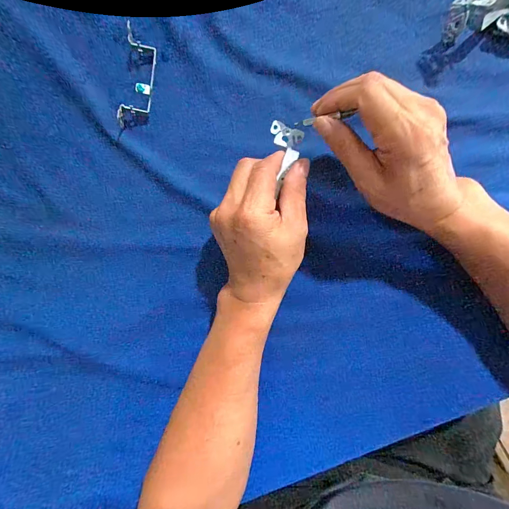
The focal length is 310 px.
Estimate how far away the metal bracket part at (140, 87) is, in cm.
34.2
